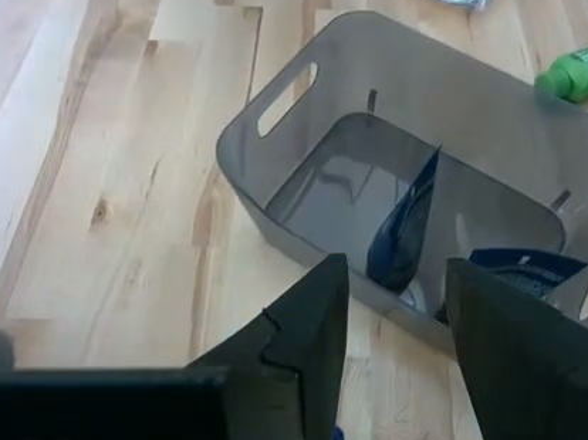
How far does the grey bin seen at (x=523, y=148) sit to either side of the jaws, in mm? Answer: Right 93 millimetres
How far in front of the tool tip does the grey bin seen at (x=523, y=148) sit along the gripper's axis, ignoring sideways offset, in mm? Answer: 182 millimetres
